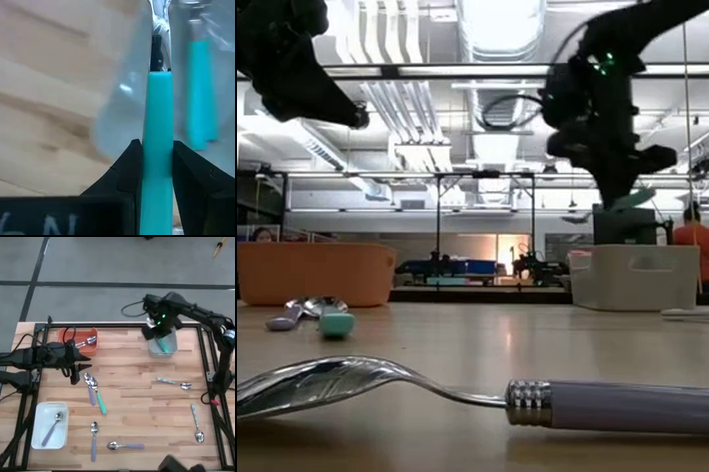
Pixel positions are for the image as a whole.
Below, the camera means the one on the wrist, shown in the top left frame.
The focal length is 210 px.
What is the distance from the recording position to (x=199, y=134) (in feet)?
0.690

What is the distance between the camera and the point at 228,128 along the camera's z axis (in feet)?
0.762

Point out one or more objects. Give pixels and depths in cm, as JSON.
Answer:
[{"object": "teal-handled spoon", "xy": [157, 98], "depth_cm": 9.4}]

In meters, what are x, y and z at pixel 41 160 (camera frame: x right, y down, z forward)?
(-0.100, 0.057, 0.294)

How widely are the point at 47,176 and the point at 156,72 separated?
0.257m

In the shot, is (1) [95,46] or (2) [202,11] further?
(1) [95,46]

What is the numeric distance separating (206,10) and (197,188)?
0.575 feet

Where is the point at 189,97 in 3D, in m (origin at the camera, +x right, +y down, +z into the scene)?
(0.072, -0.020, 0.206)

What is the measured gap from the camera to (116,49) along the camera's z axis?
0.221m

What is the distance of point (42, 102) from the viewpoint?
259 mm

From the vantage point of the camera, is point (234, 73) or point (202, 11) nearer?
point (202, 11)

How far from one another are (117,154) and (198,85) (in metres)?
0.133

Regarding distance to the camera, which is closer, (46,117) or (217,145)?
(217,145)

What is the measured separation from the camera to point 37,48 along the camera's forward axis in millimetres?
233

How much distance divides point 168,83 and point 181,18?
5.10 inches

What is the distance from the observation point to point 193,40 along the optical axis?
0.624 ft

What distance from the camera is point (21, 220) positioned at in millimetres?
37

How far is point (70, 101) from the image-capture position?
0.829 feet
